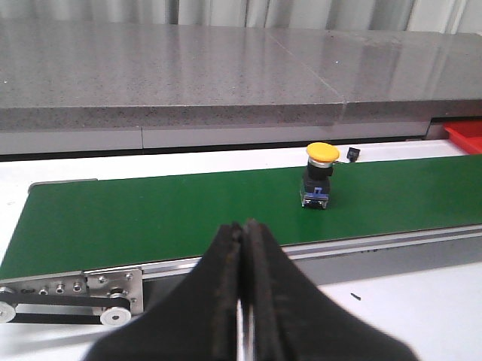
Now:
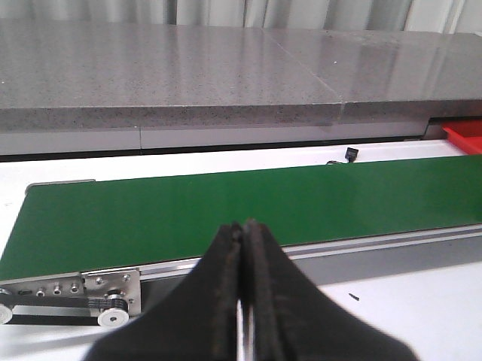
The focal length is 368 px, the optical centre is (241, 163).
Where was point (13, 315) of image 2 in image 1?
[16, 313]
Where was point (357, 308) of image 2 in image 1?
[358, 308]
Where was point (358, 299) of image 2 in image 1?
[359, 299]
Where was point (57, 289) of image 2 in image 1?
[60, 287]
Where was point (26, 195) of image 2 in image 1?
[29, 194]
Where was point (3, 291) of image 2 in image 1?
[6, 289]
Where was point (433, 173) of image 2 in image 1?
[435, 173]
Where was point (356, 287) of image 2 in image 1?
[358, 287]
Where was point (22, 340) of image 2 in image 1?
[25, 338]
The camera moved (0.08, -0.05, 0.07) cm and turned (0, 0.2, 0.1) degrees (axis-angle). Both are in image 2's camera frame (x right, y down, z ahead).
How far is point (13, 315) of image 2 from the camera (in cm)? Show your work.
Same point in image 1: (16, 313)
Lens distortion: small
Without the rotation = (16, 313) rotated by (0, -0.2, -0.1) degrees = (14, 314)
Shift in x = 14 - 13 = 1 px, too small to triangulate
Estimated depth ≈ 32.9 cm
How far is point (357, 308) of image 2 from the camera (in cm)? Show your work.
Same point in image 1: (358, 308)
Lens distortion: small
Without the rotation = (358, 308) rotated by (0, -0.2, -0.1) degrees = (357, 308)
Shift in x = 357 - 357 = 0 px, too small to triangulate
Estimated depth ≈ 42.0 cm
